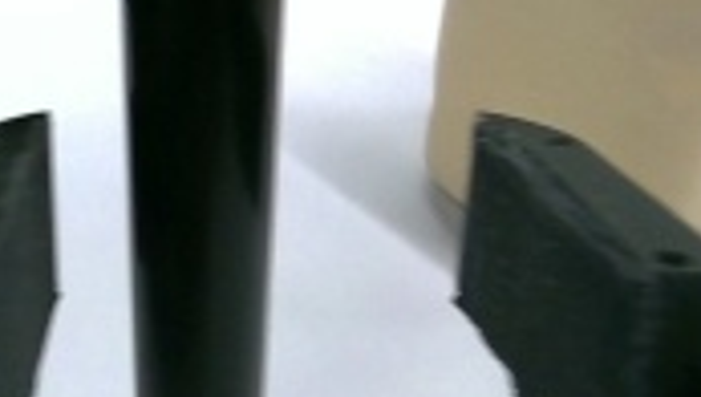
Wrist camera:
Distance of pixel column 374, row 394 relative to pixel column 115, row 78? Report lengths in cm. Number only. 17.0
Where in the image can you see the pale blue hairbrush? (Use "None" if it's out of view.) None
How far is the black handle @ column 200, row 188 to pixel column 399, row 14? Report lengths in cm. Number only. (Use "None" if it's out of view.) 30.8
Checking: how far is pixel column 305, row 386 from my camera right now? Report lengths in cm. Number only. 23.7
